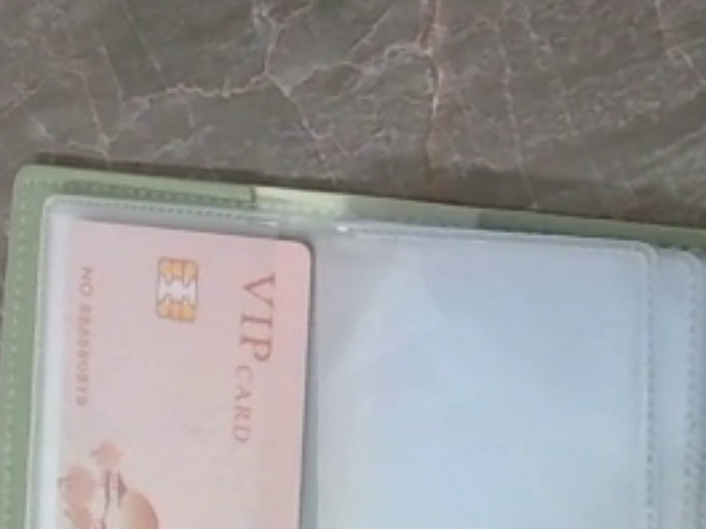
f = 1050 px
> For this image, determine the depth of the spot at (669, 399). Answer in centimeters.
Roughly 16.2 centimeters from the viewpoint.
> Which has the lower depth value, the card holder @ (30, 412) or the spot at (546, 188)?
The spot at (546, 188).
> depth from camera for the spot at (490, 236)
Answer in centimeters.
It's 17.2 centimeters away.
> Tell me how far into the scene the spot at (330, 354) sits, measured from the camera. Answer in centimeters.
Approximately 18.5 centimeters.
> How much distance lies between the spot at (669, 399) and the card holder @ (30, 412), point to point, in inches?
Somewhere around 5.0 inches.
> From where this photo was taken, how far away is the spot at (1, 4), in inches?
It's 8.6 inches away.
